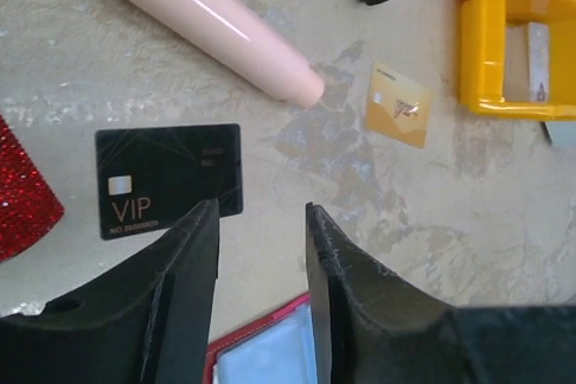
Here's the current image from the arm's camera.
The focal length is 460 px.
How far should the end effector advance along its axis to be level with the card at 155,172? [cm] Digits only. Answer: 6.5
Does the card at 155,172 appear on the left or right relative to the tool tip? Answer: left
